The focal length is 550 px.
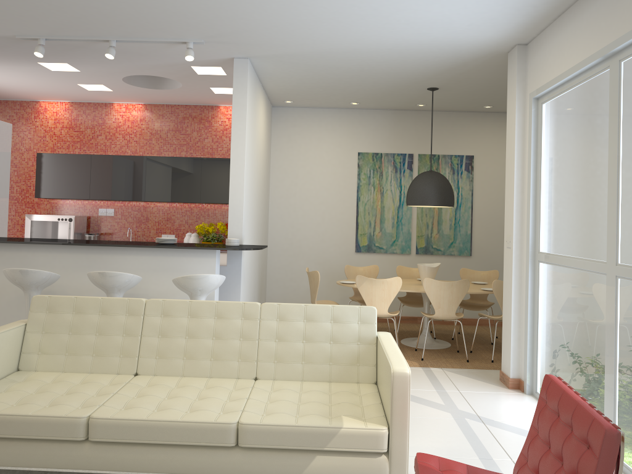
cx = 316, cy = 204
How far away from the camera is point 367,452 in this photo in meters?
2.83

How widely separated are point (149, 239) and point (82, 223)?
0.99 m

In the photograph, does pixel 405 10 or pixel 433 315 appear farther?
pixel 433 315

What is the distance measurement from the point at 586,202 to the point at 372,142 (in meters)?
4.50

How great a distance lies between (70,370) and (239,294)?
2.30m

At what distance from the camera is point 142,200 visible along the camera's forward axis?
312 inches

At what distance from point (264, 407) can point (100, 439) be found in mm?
863

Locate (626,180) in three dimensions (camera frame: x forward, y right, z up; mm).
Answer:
(3451, 1959, 153)

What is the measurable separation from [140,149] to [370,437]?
21.6ft

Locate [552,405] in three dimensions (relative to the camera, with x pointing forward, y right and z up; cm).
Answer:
(235, 102, -87)

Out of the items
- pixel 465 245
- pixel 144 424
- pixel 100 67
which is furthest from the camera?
pixel 465 245

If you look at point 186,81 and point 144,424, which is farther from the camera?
point 186,81

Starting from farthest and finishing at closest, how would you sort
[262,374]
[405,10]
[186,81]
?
1. [186,81]
2. [405,10]
3. [262,374]

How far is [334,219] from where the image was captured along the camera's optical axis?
821 centimetres

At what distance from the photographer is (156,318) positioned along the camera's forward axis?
12.1 ft

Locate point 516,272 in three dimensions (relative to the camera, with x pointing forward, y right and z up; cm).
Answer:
(504, 185, -62)

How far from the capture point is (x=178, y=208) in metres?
8.27

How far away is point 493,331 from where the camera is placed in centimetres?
774

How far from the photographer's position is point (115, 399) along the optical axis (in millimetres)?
3104

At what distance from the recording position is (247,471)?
2814 mm

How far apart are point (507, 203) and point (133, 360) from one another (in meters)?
3.60

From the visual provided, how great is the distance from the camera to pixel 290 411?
302 centimetres
